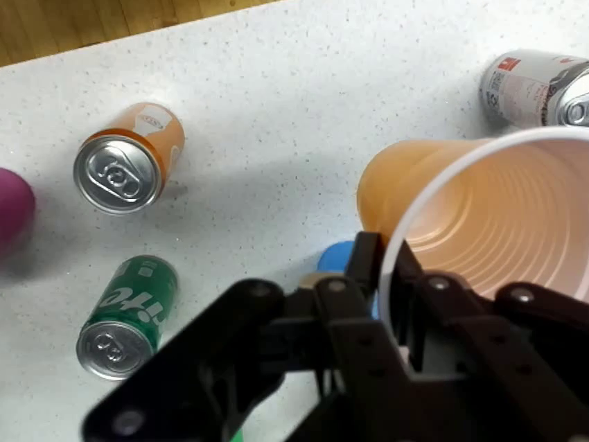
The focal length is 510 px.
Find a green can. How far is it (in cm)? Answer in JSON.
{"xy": [118, 341], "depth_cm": 36.5}
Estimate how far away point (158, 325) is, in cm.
39.3
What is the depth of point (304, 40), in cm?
40.1
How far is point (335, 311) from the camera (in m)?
0.116
